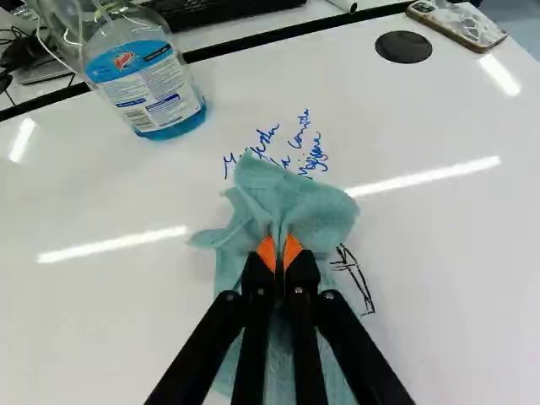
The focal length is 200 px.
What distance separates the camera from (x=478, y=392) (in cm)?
15.9

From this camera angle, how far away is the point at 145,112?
25.4cm

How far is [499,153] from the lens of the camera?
24.1 centimetres

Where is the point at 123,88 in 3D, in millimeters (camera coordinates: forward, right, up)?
(224, -174, 137)

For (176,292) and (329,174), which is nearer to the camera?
(176,292)

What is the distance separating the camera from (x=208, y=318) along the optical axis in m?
0.110

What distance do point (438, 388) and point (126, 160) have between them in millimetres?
442

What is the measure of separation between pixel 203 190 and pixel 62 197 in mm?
211

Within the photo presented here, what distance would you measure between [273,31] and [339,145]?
29.0 centimetres

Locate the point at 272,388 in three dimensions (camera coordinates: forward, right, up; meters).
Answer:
(0.144, -0.004, -0.130)

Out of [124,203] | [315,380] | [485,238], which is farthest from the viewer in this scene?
[124,203]

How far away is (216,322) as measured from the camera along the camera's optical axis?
4.22 inches

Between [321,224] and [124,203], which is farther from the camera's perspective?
[124,203]

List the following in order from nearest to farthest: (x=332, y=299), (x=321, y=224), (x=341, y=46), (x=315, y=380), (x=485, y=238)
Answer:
(x=315, y=380) → (x=332, y=299) → (x=321, y=224) → (x=485, y=238) → (x=341, y=46)

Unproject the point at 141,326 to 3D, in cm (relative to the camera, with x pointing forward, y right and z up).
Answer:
(20.6, -14.2, -12.1)

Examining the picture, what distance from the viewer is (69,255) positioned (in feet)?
0.804

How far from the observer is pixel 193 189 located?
0.868 feet

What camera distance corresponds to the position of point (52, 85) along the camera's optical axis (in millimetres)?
381

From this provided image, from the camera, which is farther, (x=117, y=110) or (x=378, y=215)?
(x=117, y=110)

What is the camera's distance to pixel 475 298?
0.614ft

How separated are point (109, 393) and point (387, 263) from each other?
302 millimetres

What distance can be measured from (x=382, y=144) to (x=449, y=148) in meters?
0.081

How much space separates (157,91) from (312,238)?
0.251m
